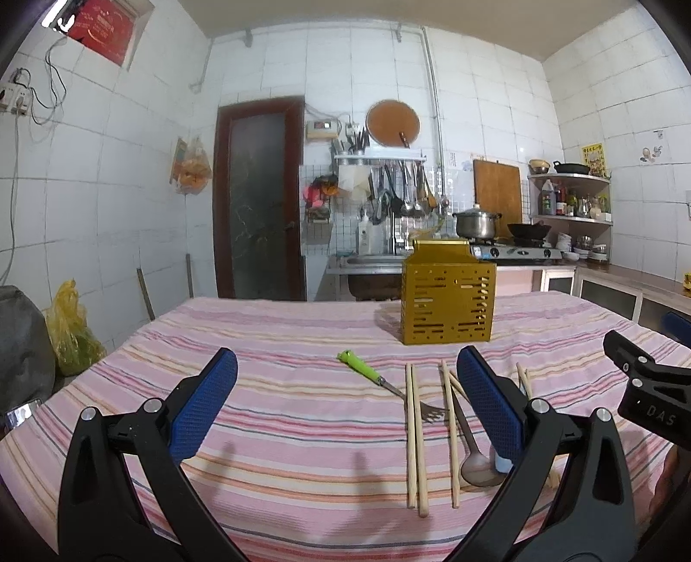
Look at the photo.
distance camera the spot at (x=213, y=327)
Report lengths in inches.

17.8

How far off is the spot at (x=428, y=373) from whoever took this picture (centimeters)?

31.4

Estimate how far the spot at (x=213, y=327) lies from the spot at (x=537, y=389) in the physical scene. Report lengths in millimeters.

525

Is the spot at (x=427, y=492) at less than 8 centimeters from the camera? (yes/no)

No

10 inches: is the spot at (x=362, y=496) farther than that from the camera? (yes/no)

No

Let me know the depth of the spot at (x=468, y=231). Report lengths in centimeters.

136.7

